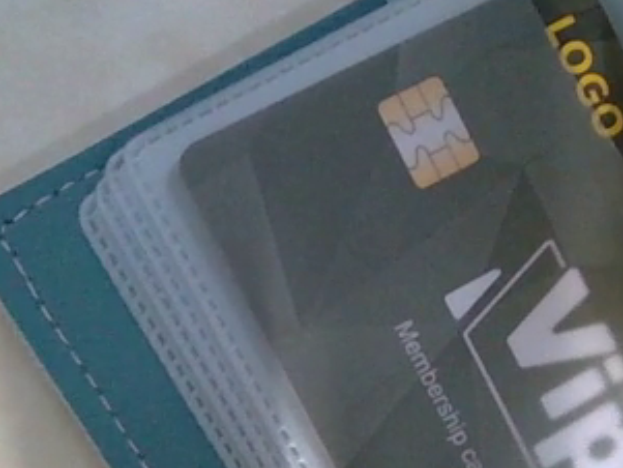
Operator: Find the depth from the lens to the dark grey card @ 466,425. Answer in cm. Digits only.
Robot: 9.1
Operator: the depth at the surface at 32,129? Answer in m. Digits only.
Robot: 0.103
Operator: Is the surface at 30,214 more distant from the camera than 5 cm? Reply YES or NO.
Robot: YES
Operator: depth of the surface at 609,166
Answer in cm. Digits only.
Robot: 9.9
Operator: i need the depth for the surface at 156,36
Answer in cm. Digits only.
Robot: 10.9
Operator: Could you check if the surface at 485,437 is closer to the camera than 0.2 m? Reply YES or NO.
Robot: YES
